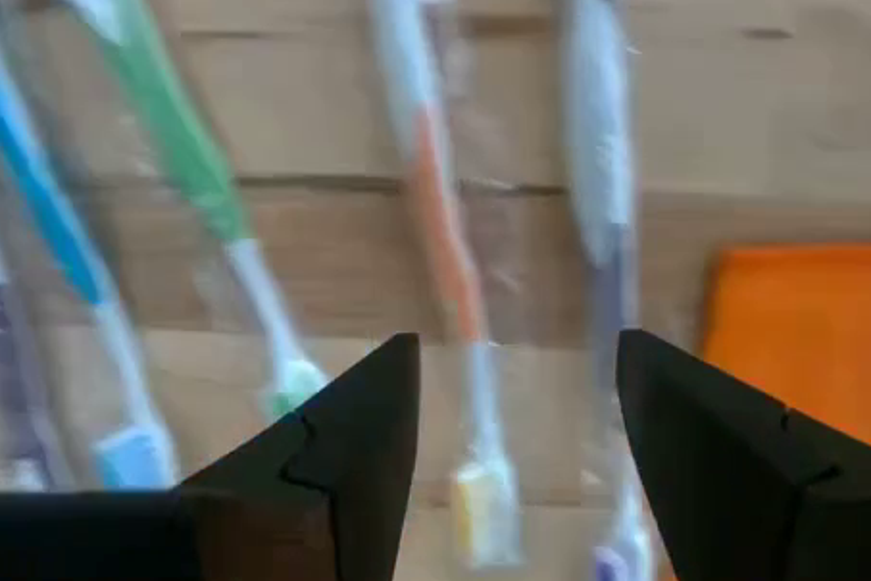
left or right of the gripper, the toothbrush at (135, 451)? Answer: left
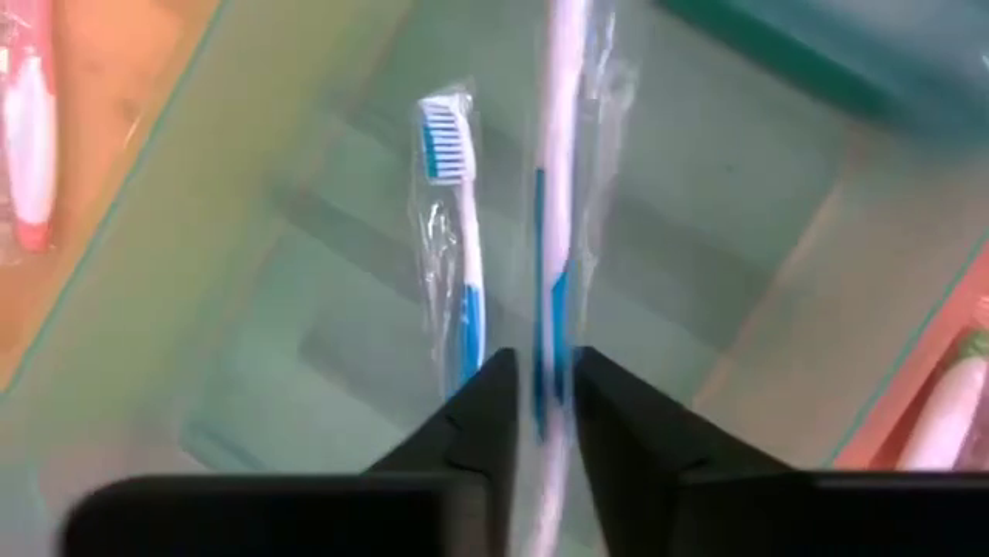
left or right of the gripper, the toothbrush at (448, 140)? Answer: left
